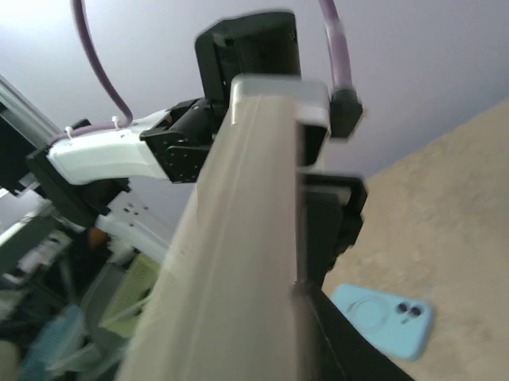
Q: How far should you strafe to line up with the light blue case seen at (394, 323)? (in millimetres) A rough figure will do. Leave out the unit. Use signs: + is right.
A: 177
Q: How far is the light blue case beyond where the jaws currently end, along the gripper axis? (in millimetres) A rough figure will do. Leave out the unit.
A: 212
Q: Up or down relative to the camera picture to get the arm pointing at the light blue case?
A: down
